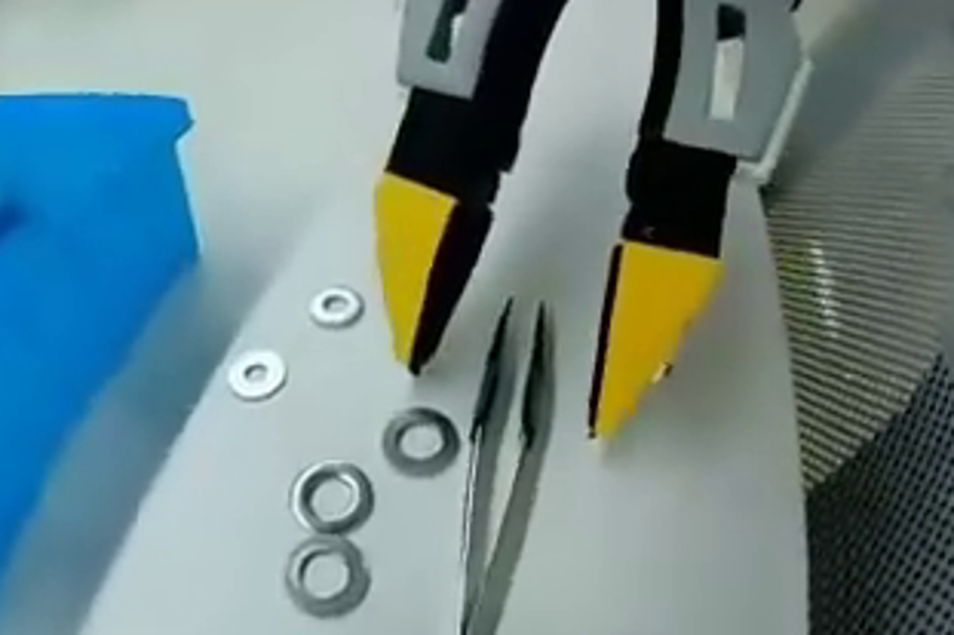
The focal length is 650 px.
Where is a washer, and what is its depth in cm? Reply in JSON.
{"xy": [332, 473], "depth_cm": 15.3}
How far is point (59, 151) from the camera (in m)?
0.187
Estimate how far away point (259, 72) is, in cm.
29.2
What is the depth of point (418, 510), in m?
0.148
